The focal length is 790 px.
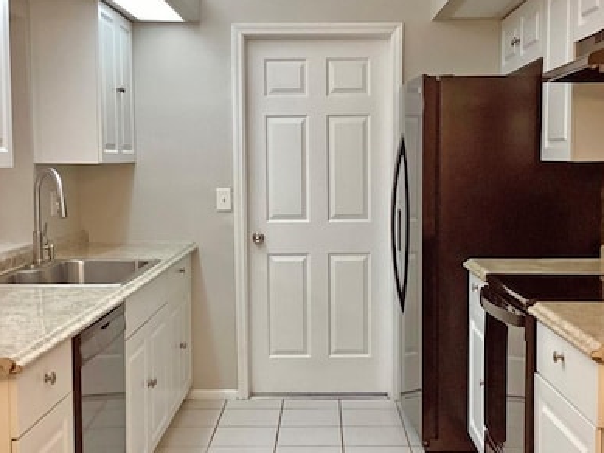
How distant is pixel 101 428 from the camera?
8.33ft

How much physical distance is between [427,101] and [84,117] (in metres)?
1.56

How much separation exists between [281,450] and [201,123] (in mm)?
1798

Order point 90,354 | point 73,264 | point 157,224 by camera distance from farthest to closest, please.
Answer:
1. point 157,224
2. point 73,264
3. point 90,354

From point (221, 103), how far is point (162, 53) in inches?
16.2

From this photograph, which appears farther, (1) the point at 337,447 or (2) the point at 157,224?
(2) the point at 157,224

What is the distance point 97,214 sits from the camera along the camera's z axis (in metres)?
4.32

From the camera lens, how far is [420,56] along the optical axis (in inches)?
168

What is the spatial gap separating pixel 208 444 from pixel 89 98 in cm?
170

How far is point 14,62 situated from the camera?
11.9 feet

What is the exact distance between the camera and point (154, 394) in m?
3.36

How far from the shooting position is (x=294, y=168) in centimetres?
439

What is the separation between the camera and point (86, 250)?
405cm

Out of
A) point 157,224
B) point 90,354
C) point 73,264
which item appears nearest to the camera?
point 90,354

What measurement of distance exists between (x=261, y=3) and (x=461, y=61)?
111cm

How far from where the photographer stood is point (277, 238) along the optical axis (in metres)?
4.42

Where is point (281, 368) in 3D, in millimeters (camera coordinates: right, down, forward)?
(-114, 807, 4478)

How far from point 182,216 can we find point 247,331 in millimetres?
733

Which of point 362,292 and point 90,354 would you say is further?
point 362,292

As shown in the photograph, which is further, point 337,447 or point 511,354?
point 337,447

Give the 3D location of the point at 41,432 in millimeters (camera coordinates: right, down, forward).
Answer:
(-661, 522, 1999)

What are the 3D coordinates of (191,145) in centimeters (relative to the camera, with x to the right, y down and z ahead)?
(-60, -44, 433)

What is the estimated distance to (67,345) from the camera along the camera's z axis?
2.22 m
